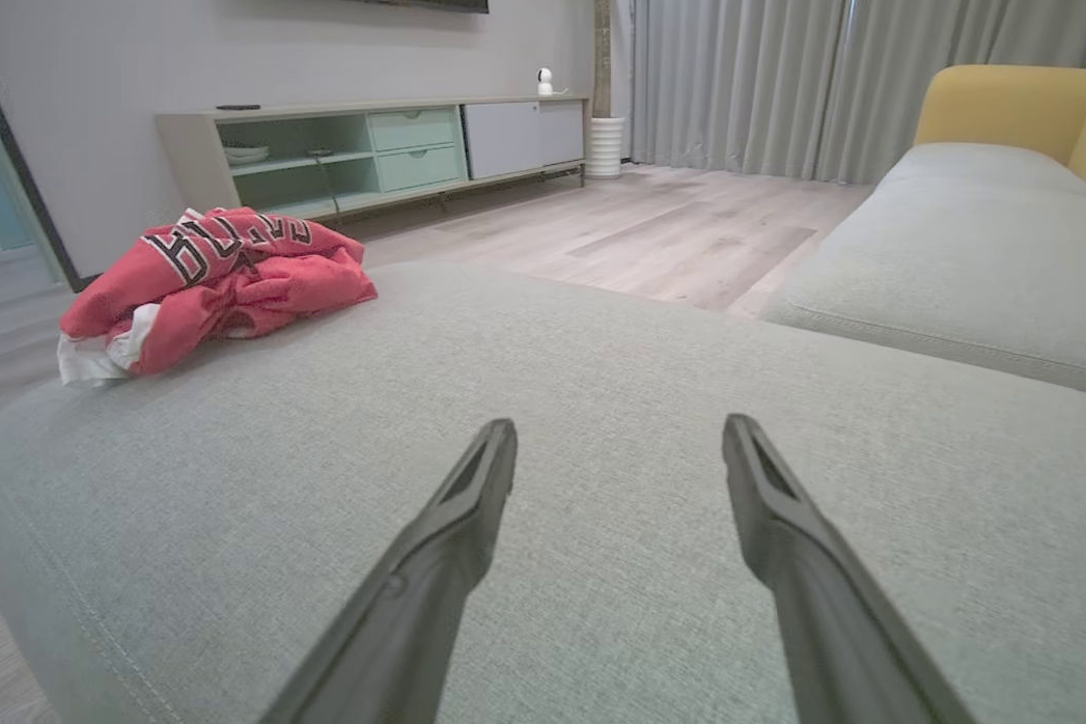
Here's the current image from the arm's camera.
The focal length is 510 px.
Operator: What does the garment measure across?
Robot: The garment: about 3.8 in.
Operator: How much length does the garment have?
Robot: I'd guess 9.5 in.
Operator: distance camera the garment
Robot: Depth: 16.3 in.
